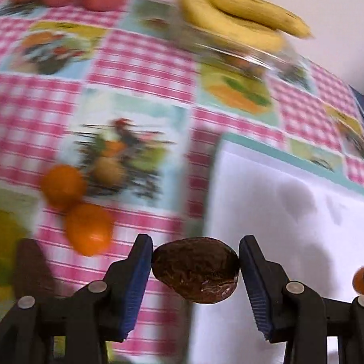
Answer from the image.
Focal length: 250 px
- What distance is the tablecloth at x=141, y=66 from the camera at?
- ~26 cm
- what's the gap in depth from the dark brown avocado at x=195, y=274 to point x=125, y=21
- ~20 cm
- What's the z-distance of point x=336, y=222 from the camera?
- ~27 cm
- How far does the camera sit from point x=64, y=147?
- ~21 cm
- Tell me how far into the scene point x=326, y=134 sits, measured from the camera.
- ~32 cm
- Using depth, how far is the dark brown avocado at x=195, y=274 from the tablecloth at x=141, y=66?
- ~24 cm
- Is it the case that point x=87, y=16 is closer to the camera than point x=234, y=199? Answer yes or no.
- No
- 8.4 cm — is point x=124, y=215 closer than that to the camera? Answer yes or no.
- No
